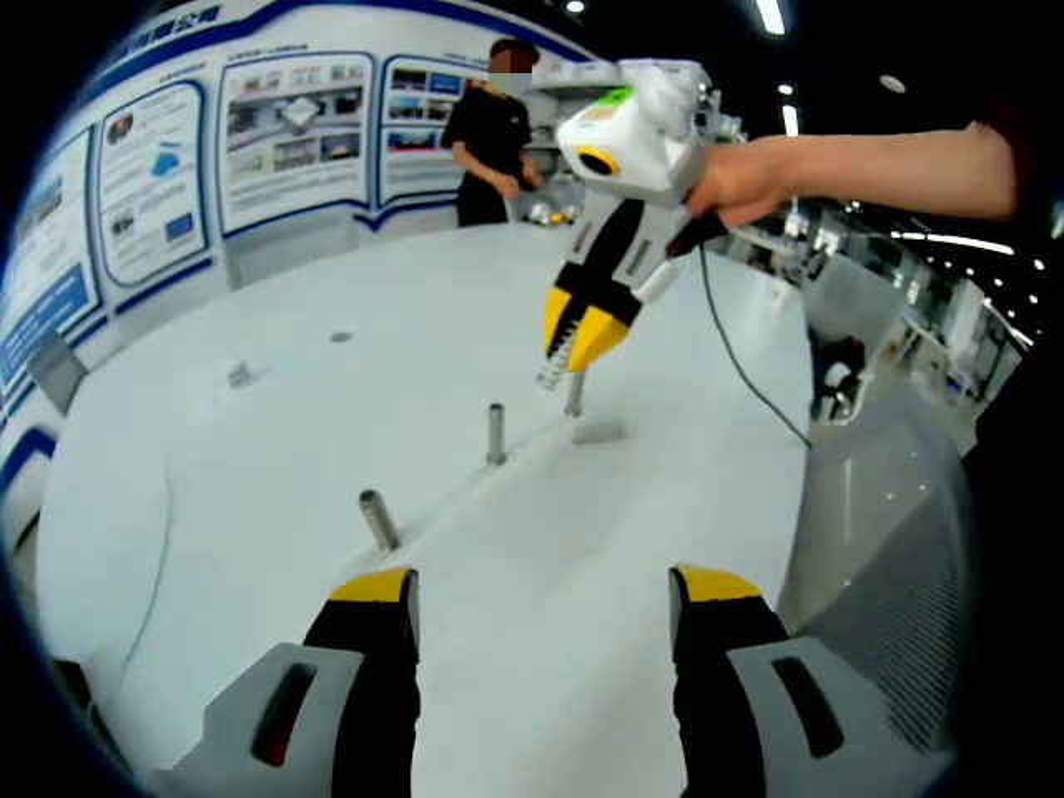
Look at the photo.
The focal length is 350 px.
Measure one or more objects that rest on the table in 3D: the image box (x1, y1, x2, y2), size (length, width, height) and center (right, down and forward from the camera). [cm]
- metal cylinder: [359, 489, 399, 552], [1.5, 1.1, 5.7], [-10.0, 8.4, 20.7] cm
- metal cylinder: [487, 402, 505, 466], [1.4, 1.2, 5.6], [-2.9, 3.2, 28.7] cm

